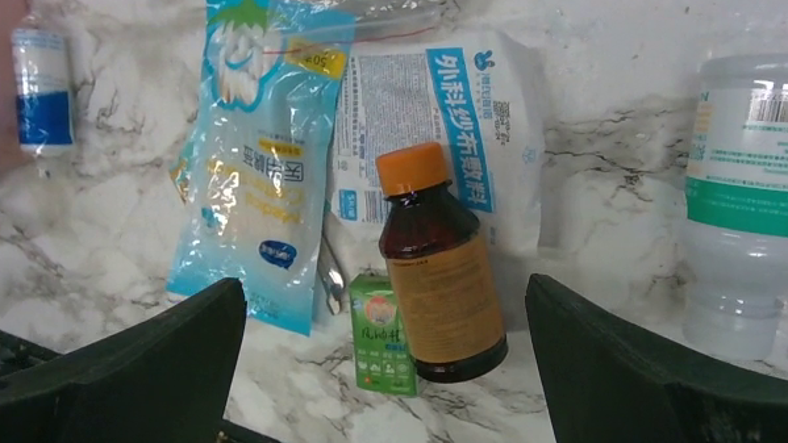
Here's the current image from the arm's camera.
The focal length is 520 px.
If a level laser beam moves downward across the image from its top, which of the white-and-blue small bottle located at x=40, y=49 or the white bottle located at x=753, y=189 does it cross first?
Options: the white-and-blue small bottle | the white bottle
the white-and-blue small bottle
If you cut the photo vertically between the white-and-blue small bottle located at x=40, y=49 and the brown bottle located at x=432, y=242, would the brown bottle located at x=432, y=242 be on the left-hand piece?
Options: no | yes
no
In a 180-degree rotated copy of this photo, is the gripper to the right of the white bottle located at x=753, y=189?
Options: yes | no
yes
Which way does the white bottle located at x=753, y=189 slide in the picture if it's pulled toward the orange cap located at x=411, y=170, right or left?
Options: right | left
left
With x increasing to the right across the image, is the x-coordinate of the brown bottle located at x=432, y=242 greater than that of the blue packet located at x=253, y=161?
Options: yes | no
yes
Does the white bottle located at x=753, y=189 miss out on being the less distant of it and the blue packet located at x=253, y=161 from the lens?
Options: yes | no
no
